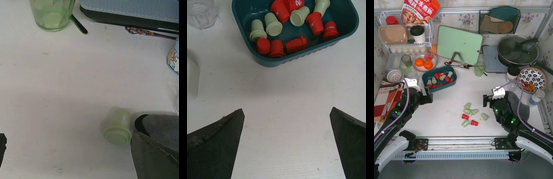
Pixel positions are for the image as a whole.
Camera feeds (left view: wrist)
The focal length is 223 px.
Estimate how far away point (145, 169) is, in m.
0.122
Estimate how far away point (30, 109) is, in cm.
31.2
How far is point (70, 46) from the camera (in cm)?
37.0
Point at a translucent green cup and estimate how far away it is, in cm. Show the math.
Position in the image: (52, 1)
Edge pixels: (30, 3), (74, 3)
Span in pixels = 74 - 30 = 44 px
Actual span ≈ 6.8 cm
Depth = focal length × actual span / span in pixels = 223 × 6.8 / 44 = 34.5 cm
